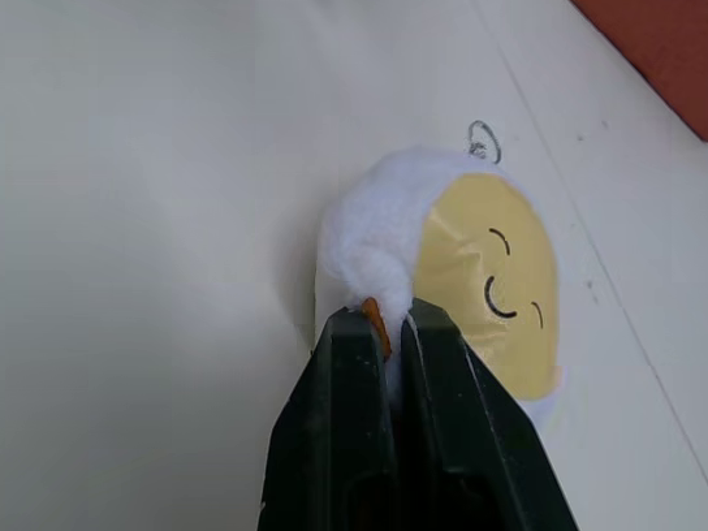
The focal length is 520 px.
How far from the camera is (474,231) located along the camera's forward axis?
0.113 meters

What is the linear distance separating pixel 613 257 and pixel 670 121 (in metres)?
0.233

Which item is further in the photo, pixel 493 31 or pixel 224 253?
pixel 493 31

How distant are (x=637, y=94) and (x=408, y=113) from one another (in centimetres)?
28.7

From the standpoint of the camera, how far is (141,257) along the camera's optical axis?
0.102 meters

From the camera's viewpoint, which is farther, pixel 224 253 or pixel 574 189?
pixel 574 189

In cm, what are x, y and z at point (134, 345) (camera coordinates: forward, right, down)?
(9.6, -4.2, 1.5)

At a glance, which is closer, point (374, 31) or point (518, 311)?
point (518, 311)

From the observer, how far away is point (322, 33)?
16.5cm

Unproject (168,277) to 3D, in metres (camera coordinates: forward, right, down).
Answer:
(0.104, -0.038, 0.003)

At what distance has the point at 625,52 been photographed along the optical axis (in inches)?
15.01

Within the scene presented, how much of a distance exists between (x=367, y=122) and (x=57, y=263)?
0.104m

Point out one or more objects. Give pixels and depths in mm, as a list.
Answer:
- egg toy (470, 280): 110 mm

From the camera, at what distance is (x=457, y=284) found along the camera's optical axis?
10.8cm

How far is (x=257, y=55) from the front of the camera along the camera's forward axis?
0.468 feet

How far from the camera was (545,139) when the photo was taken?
0.253 meters

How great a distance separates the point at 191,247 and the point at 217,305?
14 mm

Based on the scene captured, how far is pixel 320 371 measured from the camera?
0.072 metres
